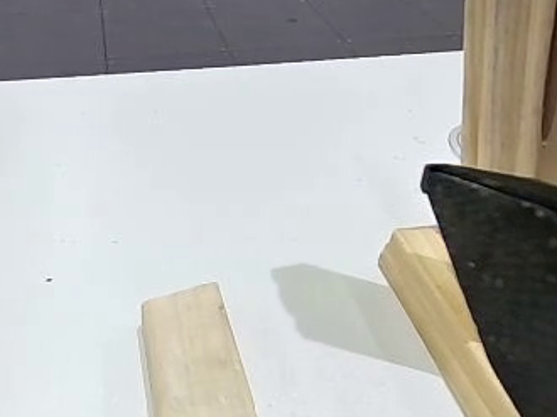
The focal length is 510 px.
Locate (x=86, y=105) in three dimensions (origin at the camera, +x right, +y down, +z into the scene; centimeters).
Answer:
(-15.5, -8.3, 39.3)

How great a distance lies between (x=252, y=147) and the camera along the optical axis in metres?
0.370

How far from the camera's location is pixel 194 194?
32.5 cm

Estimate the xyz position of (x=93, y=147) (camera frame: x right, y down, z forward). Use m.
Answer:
(-0.133, -0.044, 0.352)

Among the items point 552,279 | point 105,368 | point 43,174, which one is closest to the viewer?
point 552,279

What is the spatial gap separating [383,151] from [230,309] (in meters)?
0.183

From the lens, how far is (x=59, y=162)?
1.101 feet

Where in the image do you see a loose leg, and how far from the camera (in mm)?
[203,411], 208 mm

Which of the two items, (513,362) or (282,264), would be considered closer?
(513,362)

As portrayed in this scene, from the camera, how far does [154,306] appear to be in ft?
0.808

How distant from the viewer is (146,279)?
268mm

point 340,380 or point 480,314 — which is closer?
point 480,314

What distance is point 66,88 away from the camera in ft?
1.351

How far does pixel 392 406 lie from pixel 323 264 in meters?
0.083

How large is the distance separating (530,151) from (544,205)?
0.112 metres

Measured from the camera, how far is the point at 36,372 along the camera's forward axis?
0.221m

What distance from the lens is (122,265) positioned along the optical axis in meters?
0.273
